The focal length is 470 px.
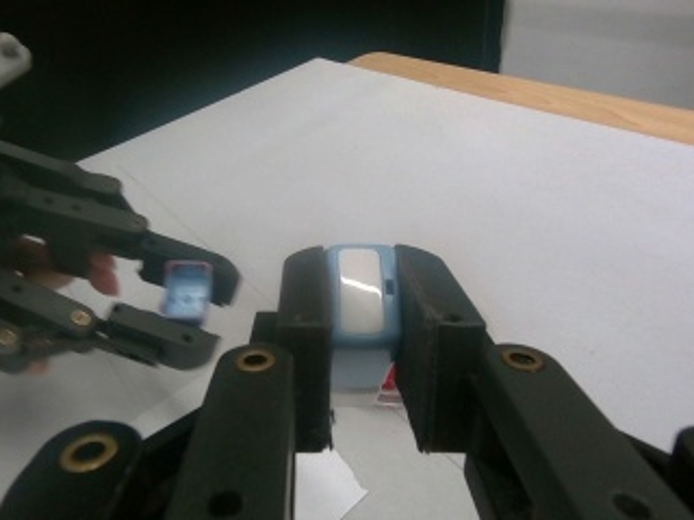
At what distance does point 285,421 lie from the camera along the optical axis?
0.06 metres

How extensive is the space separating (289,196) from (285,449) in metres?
0.32

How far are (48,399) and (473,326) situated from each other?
254 millimetres

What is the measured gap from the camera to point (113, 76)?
526mm

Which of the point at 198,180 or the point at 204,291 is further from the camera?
the point at 198,180

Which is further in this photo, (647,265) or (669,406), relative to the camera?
(647,265)

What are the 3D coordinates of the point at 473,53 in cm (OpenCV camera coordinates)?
(35.5, -58.4, 134.7)

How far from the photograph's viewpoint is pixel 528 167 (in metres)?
0.35

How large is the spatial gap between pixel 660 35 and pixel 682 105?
0.731 feet

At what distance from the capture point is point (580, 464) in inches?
2.07

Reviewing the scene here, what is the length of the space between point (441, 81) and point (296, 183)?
0.27m

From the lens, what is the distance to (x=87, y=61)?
0.50 metres

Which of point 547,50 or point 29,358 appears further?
point 547,50

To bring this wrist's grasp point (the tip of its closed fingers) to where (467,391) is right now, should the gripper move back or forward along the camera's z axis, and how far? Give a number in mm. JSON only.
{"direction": "back", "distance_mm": 35}

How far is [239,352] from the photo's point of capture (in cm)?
7.2

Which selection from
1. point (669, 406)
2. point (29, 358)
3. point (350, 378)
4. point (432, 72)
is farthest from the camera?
point (432, 72)

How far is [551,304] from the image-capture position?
0.823 ft

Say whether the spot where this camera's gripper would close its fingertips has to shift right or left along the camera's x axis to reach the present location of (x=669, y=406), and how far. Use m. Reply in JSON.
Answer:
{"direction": "right", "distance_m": 0.131}

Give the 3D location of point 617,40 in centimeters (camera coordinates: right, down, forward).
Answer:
(83.5, -68.4, 150.8)

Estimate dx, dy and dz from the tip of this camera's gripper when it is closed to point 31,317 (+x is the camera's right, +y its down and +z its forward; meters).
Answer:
(-0.107, 0.011, 0.036)

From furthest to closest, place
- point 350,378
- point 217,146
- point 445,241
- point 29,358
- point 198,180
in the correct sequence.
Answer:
point 217,146 > point 198,180 > point 445,241 > point 29,358 > point 350,378

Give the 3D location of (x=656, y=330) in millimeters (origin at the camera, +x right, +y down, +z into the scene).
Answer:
(145, 33, 231)

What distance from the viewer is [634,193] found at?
31.2 centimetres

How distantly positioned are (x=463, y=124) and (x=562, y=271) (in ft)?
0.64

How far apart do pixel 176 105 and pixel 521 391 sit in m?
0.62

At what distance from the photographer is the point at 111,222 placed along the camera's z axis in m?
0.18

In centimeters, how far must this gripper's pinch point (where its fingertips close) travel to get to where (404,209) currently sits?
22.8
